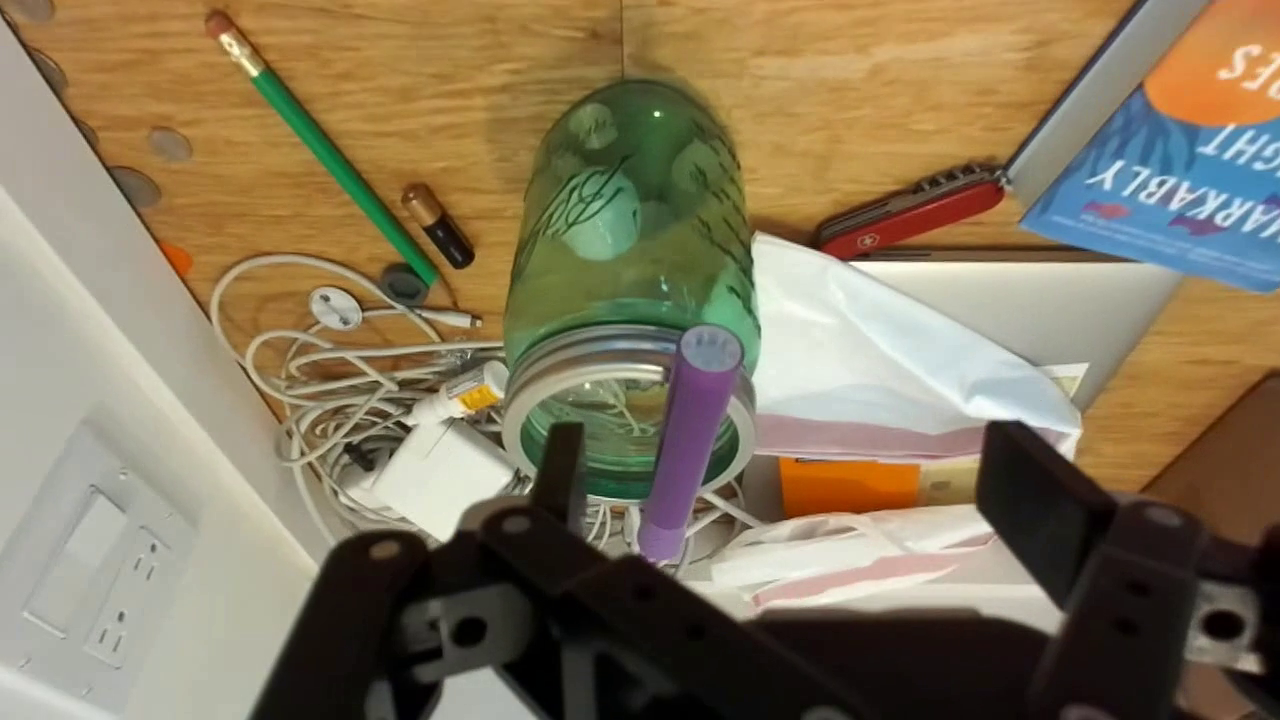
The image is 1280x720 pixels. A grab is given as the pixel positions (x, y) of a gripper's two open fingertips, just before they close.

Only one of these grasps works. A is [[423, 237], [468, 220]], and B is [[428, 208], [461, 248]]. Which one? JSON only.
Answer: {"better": "A", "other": "too_narrow"}

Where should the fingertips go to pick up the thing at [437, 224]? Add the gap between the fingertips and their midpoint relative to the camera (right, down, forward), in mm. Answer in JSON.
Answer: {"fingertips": [[414, 233], [468, 212]], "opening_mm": 34, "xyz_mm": [-106, -75, 383]}

